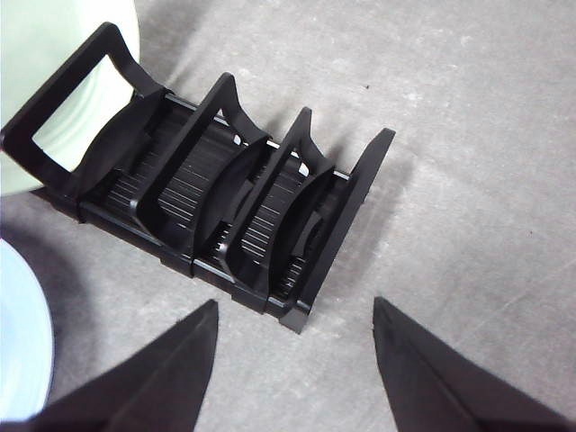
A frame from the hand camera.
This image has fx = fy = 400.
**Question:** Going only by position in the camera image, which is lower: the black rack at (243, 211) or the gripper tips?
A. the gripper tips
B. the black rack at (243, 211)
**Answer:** A.

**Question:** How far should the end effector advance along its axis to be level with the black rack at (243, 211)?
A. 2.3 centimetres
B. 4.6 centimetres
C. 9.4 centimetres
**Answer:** C.

